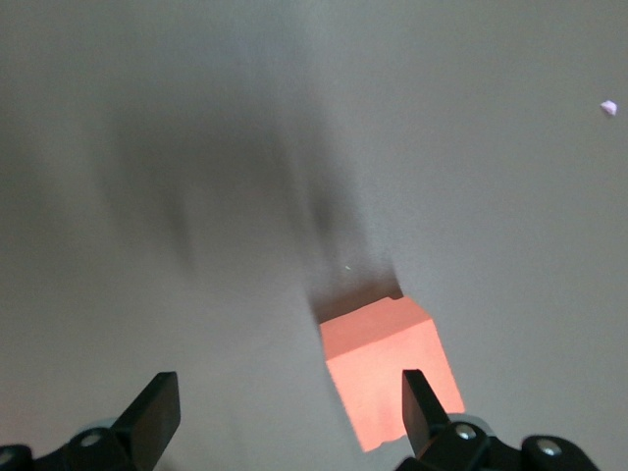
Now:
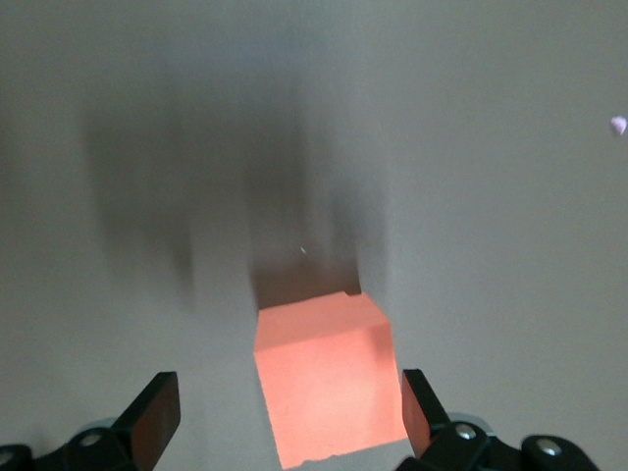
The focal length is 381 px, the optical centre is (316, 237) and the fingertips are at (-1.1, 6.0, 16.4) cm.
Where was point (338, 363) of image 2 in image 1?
[396, 360]
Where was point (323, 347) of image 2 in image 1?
[381, 349]
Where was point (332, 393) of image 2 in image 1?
[395, 385]
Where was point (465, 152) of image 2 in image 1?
[473, 159]
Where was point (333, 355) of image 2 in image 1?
[391, 354]
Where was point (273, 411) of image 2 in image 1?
[349, 406]
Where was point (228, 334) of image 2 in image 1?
[297, 347]
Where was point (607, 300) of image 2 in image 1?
out of view
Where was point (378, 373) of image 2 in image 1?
[431, 365]
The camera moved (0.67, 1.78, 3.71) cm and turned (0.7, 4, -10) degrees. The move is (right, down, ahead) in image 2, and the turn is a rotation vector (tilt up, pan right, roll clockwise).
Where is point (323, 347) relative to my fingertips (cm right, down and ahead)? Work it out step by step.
In image 1: (381, 349)
Lens distortion: small, but the parallax is too slight for a reliable depth
Depth by eye ≈ 17.3 cm
Right of the camera = (x - centre x) × depth / focal length = (323 - 316) × 17.3 / 381 = 0.3 cm
Down from the camera = (y - centre y) × depth / focal length = (347 - 237) × 17.3 / 381 = 5.0 cm
From the fingertips = (right, down, depth) - fingertips = (0.3, 5.0, 17.3) - (-1.1, 6.0, 16.4) = (1.4, -1.0, 0.9) cm
If I closed now, would that point be between the fingertips? maybe
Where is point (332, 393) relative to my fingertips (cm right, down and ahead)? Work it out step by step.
In image 1: (395, 385)
Lens distortion: small
With the camera's turn undone = (395, 385) rotated by (-0.7, -4, 10) degrees = (341, 398)
Parallax in x = 341 - 332 = 9 px, too small to triangulate
Depth by eye ≈ 17.7 cm
Right of the camera = (x - centre x) × depth / focal length = (332 - 316) × 17.7 / 381 = 0.7 cm
Down from the camera = (y - centre y) × depth / focal length = (393 - 237) × 17.7 / 381 = 7.2 cm
From the fingertips = (right, down, depth) - fingertips = (0.7, 7.2, 17.7) - (-1.1, 6.0, 16.4) = (1.8, 1.2, 1.3) cm
If I closed now, would that point be between the fingertips? maybe
